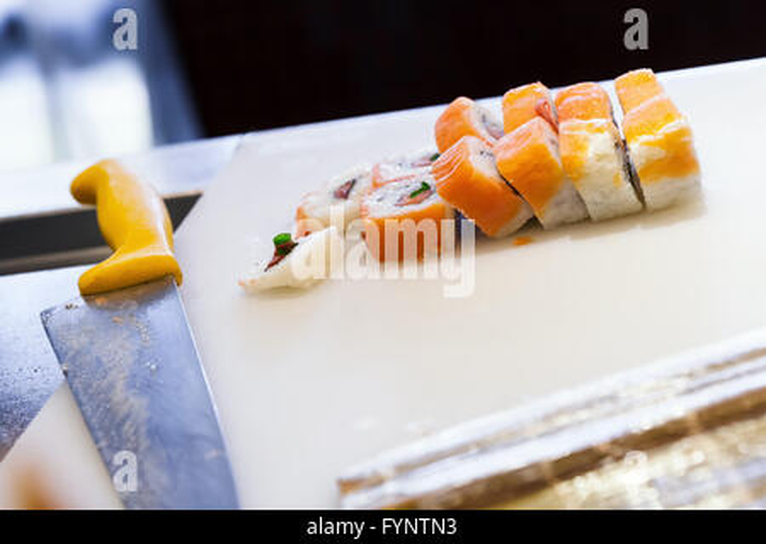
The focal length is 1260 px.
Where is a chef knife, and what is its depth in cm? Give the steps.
Pixel: (140, 357)
Opposite edges: (99, 164), (174, 507)
Size in pixels = sqrt((174 - 99)^2 + (507 - 164)^2) = 351 px
True size: about 25.7 cm
Depth = focal length * true size / size in pixels = 1260 * 25.7 / 351 = 92.3 cm
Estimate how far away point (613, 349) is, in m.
0.876
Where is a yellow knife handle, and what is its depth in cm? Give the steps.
Pixel: (126, 228)
Opposite edges: (106, 160), (142, 283)
Size in pixels = sqrt((142 - 106)^2 + (283 - 160)^2) = 128 px
True size: about 11.0 cm
Depth = focal length * true size / size in pixels = 1260 * 11.0 / 128 = 108.3 cm
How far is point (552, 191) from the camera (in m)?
1.007
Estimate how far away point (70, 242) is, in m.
1.302
